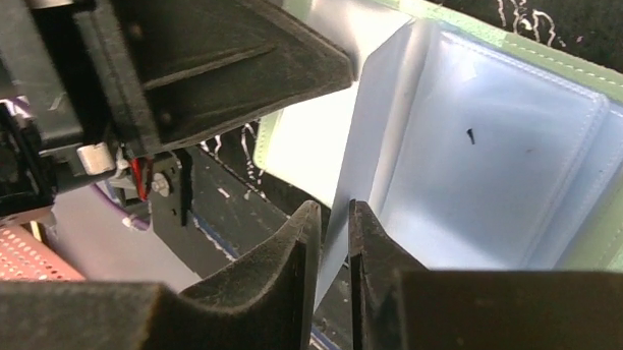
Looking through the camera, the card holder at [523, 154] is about 0.143 m away.
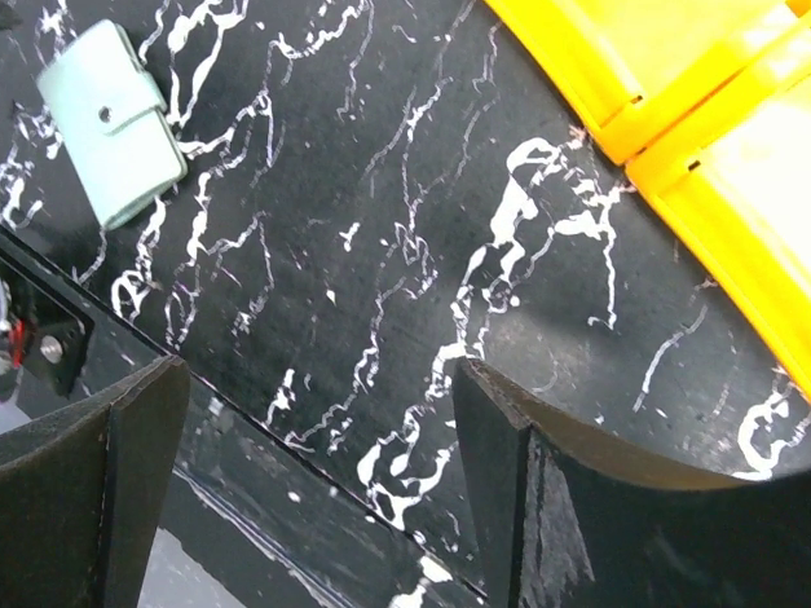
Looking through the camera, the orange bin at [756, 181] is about 0.215 m away.
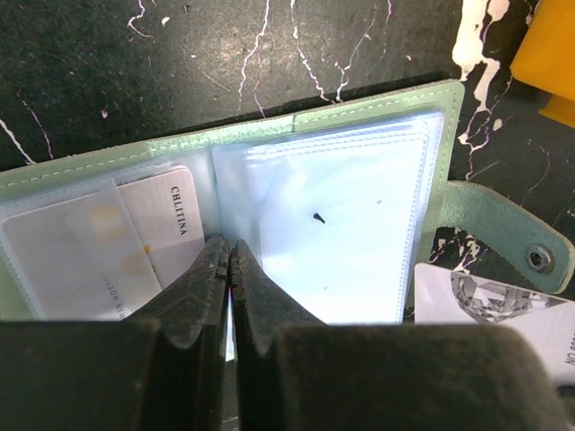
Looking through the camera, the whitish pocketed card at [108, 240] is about 0.131 m away.
